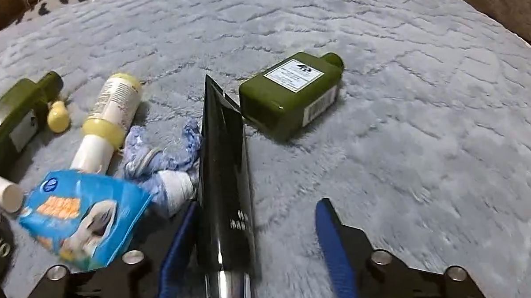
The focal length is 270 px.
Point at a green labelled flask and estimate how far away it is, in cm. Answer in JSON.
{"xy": [291, 94], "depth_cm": 15.5}
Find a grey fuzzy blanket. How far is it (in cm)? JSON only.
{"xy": [410, 123], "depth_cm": 17.3}
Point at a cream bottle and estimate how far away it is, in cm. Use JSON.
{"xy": [105, 123], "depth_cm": 15.5}
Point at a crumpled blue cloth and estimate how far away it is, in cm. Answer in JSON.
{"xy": [163, 154], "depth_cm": 12.9}
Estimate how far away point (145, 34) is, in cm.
29.8
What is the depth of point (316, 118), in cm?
17.4
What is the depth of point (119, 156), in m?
0.162
